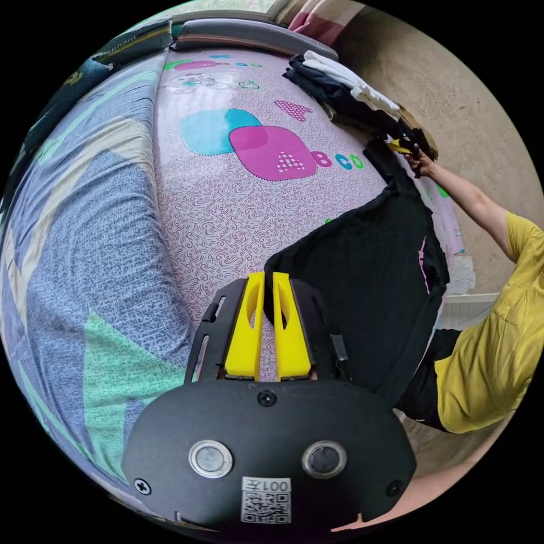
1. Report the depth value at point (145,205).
10.4 centimeters
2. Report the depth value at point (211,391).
4.6 centimeters
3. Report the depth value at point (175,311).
10.7 centimeters
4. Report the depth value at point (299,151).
23.2 centimeters
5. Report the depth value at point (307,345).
7.1 centimeters
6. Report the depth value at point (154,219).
10.9 centimeters
